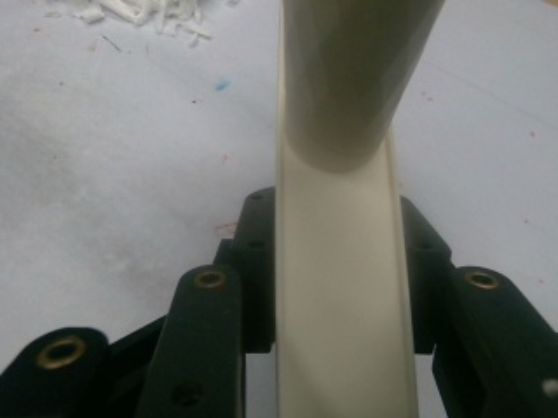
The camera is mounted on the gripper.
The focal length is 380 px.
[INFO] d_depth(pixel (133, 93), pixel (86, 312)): 6.9cm.
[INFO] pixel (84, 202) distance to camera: 20.1cm.
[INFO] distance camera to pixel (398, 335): 7.3cm.
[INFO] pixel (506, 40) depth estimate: 29.4cm.
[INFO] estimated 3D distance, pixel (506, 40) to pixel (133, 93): 28.5cm.
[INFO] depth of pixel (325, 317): 7.5cm.
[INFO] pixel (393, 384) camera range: 7.0cm.
